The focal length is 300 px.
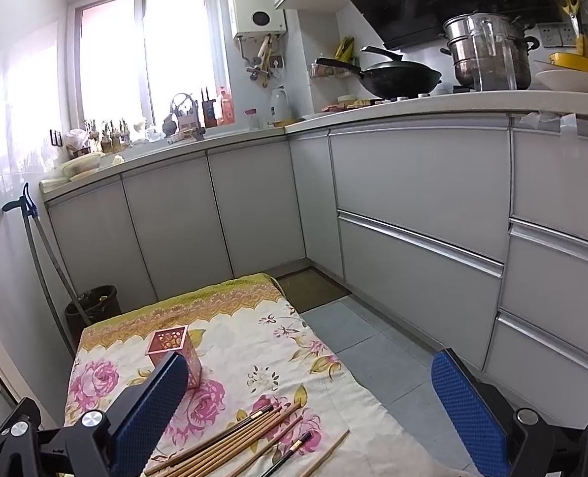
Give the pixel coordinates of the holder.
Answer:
(174,346)

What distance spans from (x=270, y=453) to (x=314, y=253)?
1208 mm

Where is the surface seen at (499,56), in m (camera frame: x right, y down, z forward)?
(0.476, -0.458, 0.505)

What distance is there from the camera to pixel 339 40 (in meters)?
1.65

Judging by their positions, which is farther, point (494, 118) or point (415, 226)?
point (415, 226)

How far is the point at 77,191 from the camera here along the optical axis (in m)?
1.10

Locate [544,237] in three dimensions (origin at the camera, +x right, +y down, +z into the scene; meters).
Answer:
(0.486, -0.018, 0.445)

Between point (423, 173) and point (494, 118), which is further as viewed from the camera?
point (423, 173)

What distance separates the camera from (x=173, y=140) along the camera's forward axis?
1654 millimetres

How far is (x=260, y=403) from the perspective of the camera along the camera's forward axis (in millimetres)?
455

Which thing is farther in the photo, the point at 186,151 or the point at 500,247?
the point at 186,151

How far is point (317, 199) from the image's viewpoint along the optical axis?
1344mm

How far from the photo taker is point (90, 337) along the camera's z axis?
707mm

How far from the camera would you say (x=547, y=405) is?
1.457 ft

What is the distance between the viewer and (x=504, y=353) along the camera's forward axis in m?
0.58

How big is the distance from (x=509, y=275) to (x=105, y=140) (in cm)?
206.6

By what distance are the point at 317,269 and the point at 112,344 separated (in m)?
1.18

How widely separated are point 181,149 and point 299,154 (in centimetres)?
54.2
